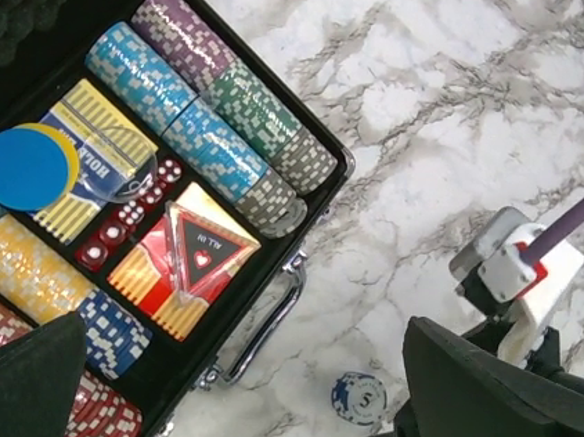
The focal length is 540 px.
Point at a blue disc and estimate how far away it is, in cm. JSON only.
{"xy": [24, 166], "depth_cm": 32.5}
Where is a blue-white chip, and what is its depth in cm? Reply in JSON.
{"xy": [356, 394], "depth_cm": 42.7}
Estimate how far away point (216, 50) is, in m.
0.372
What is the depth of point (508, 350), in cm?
25.6
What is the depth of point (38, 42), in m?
0.328
